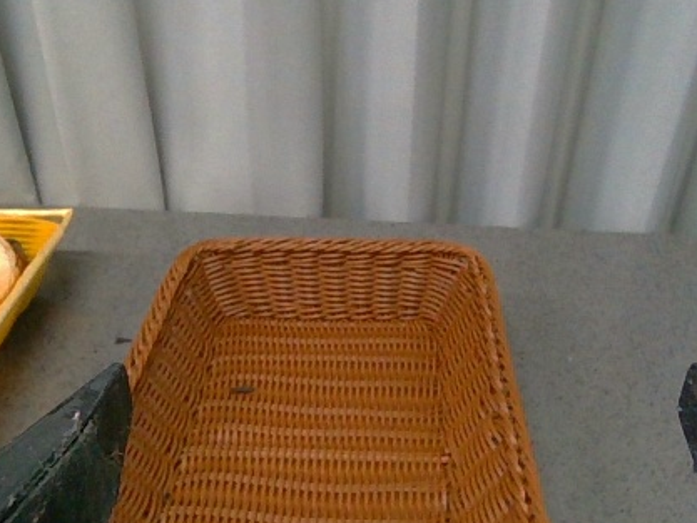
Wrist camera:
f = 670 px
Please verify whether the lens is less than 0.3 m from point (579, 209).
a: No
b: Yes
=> a
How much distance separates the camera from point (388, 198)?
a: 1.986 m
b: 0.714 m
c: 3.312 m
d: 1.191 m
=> b
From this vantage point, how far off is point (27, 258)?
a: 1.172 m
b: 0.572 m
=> b
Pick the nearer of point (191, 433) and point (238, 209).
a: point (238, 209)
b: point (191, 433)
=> b
